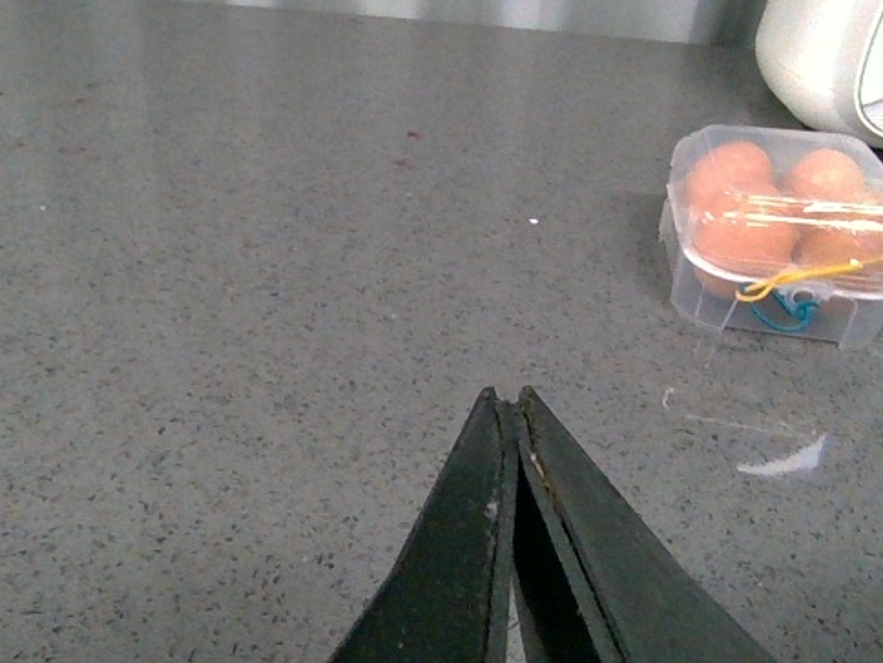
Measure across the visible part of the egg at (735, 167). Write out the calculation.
True size ≈ 4.1 cm
Edge pixels: (687, 185), (766, 157)
Size in pixels = √((766 − 687)² + (185 − 157)²) = 84 px
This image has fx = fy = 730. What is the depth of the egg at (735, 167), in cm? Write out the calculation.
Depth = focal length × true size / size in pixels = 730 × 4.1 / 84 = 35.6 cm
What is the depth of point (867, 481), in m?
0.264
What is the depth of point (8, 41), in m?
0.623
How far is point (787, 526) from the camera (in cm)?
24.6
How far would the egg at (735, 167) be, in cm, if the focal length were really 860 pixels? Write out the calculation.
Depth = focal length × true size / size in pixels = 860 × 4.1 / 84 = 42.0 cm
